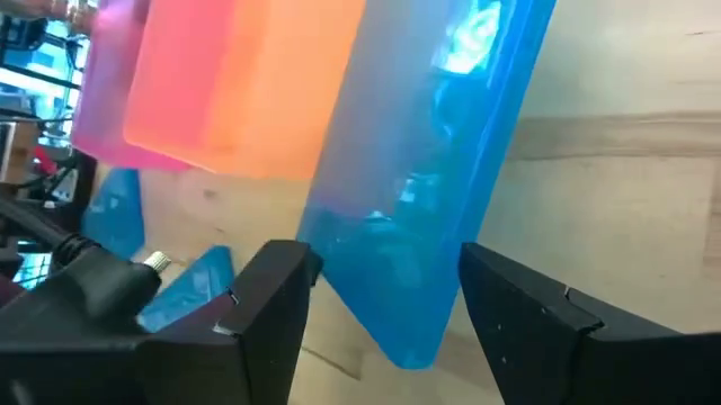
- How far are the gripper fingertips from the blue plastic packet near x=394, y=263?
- 8 millimeters.
